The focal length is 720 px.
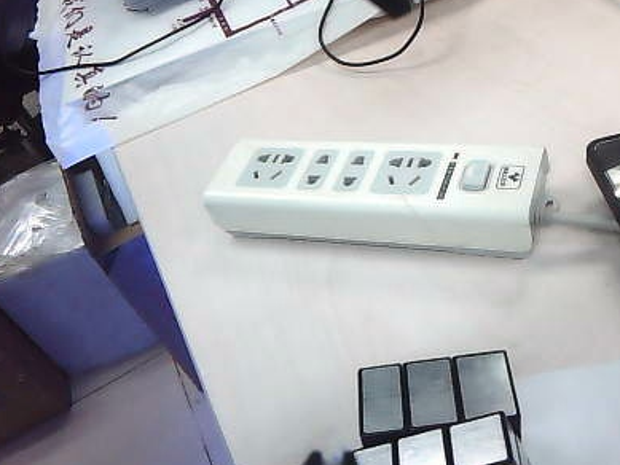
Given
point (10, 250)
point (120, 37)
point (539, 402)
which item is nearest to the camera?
point (539, 402)

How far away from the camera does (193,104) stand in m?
0.583

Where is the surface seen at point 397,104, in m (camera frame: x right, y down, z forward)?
(0.061, -0.091, 0.504)

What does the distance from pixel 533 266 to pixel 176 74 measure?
35.9 centimetres

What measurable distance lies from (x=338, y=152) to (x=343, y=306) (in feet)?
0.311

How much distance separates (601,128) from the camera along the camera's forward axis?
0.421 metres

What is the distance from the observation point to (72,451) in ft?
4.549

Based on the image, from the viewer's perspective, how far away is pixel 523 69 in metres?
0.486

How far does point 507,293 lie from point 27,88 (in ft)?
4.520

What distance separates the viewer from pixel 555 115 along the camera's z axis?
1.452 ft

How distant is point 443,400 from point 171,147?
0.350 metres

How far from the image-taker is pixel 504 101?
0.469m

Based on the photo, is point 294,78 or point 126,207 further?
point 126,207

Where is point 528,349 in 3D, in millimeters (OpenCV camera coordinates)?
(103, 55, 337)

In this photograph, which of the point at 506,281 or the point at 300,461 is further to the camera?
the point at 506,281

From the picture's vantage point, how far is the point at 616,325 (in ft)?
1.080

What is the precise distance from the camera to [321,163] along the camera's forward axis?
428 millimetres

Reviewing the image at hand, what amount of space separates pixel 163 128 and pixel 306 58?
0.125 m

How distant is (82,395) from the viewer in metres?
1.469

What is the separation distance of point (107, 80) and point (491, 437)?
47.6 centimetres

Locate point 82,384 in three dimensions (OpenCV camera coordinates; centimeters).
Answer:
(-43.2, 28.9, 148.9)

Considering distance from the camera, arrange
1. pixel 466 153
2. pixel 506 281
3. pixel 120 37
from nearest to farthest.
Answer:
pixel 506 281
pixel 466 153
pixel 120 37

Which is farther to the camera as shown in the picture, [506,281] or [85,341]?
[85,341]
